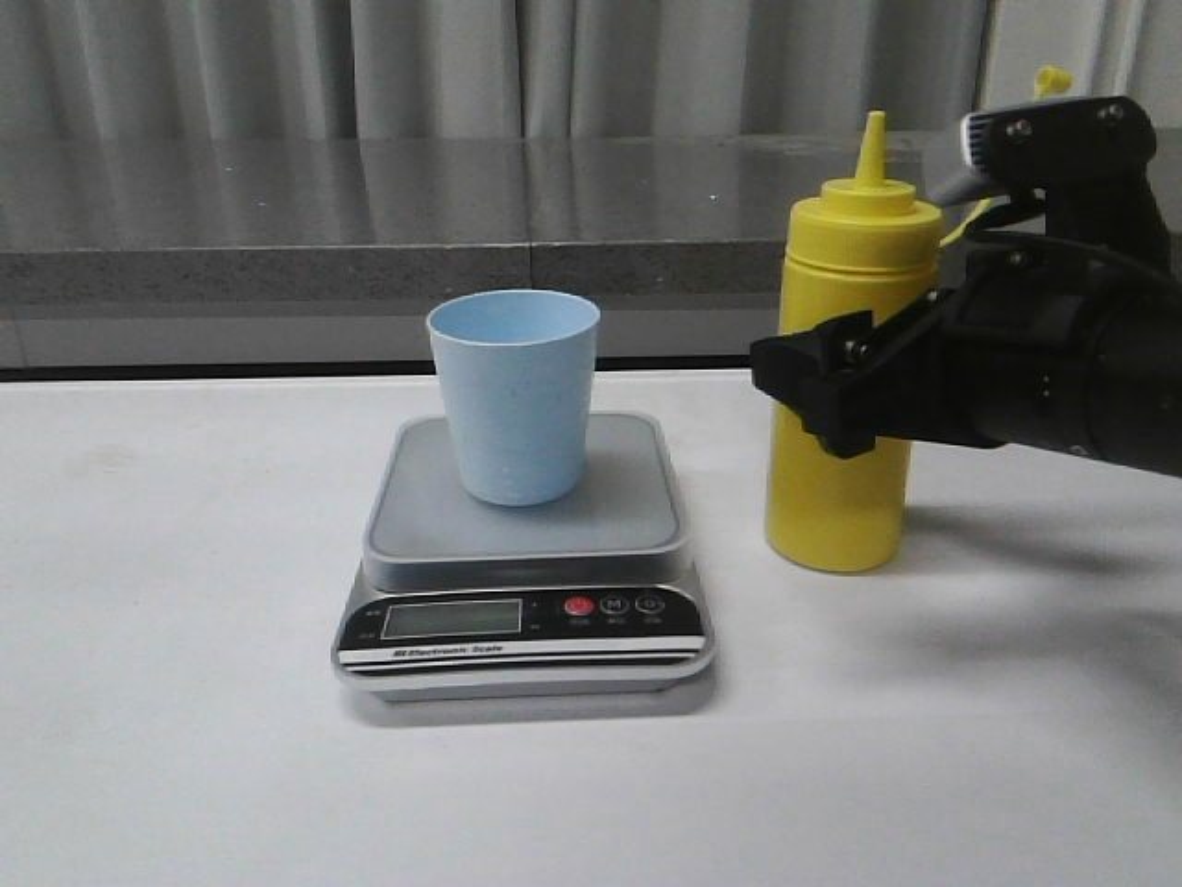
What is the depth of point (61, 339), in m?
0.662
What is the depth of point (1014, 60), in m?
1.171
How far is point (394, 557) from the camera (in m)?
0.378
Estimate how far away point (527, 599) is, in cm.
37.4
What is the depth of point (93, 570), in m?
0.433
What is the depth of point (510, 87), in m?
1.178
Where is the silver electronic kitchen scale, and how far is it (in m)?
(455, 592), 0.376 m
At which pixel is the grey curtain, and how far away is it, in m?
(72, 71), 1.263 m
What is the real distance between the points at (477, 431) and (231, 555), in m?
0.151
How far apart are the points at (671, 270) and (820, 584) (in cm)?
29.2
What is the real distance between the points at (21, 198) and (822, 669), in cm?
131.2
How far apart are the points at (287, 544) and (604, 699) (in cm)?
19.5
